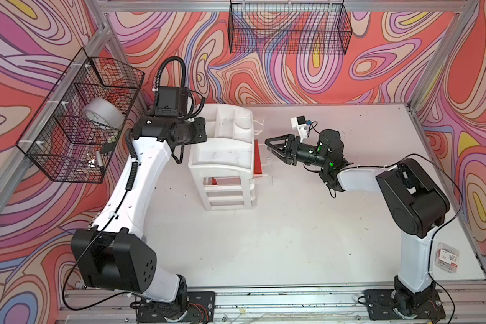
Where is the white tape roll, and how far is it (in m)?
(102, 112), 0.749 m
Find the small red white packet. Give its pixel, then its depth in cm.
(447, 257), 81.1 cm
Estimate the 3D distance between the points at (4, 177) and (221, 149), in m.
0.484
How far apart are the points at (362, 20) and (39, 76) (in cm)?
97.8
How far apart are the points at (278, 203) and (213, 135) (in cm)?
32.6
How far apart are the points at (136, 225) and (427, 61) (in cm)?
115.3
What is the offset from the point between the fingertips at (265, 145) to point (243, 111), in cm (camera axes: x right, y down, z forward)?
-7.0, -10.6, 2.1
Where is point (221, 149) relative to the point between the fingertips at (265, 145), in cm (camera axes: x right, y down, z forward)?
-13.1, 1.1, -3.2
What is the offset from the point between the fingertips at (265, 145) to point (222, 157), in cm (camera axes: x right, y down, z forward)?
-12.6, 3.4, -4.9
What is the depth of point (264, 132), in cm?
95.2
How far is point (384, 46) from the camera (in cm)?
106.0
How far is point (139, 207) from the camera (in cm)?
45.4
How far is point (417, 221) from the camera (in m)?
0.516
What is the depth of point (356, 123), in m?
1.175
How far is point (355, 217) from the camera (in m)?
0.907
